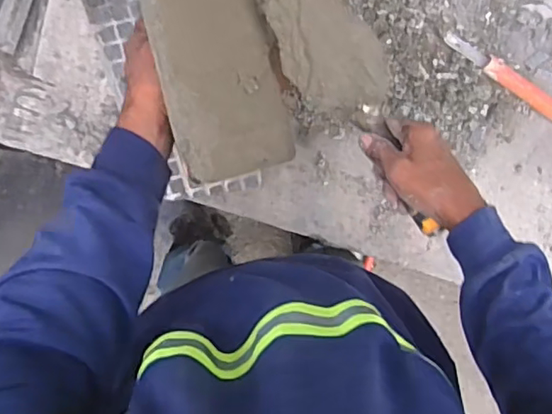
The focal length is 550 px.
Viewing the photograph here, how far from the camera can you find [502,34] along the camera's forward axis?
2.281 ft

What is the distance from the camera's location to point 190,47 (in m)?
0.526

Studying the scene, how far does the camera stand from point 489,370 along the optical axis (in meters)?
0.468

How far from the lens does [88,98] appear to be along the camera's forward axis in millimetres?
719

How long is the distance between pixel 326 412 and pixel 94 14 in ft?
1.812

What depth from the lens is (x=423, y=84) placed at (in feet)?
2.291

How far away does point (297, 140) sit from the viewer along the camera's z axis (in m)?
0.721

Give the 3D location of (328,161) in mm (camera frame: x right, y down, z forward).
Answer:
(73, -60, 721)

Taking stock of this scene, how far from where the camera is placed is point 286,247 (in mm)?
1394

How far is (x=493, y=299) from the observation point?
44.0 cm

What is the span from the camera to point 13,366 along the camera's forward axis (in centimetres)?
40.3

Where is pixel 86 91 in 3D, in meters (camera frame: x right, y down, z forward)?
(-0.219, -0.142, 0.717)

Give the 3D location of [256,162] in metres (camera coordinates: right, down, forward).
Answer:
(-0.015, -0.046, 0.567)

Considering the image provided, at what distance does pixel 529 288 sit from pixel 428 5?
42.8 centimetres

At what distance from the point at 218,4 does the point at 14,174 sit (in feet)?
1.413

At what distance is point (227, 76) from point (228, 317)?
0.229 meters

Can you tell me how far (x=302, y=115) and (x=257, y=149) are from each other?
16.5 cm
